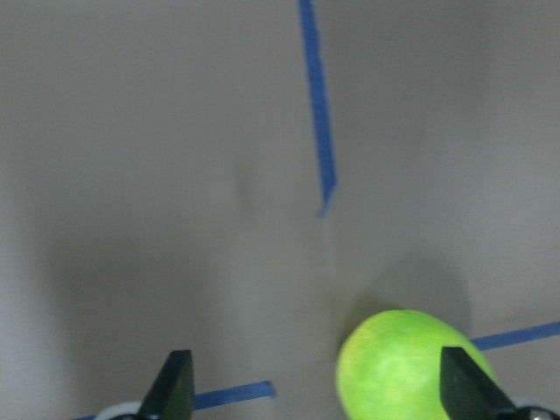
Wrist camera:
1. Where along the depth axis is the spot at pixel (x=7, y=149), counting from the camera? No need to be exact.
The estimated depth of the spot at pixel (x=7, y=149) from the camera is 21 centimetres.
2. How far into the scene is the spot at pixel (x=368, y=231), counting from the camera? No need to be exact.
Relative to the camera, the spot at pixel (x=368, y=231) sits at a depth of 25 centimetres.
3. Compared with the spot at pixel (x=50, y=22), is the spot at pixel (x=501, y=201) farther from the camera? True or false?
true
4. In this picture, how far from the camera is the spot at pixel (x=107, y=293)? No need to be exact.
The spot at pixel (x=107, y=293) sits 23 centimetres from the camera.
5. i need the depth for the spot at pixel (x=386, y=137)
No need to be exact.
The camera sees the spot at pixel (x=386, y=137) at a depth of 24 centimetres.
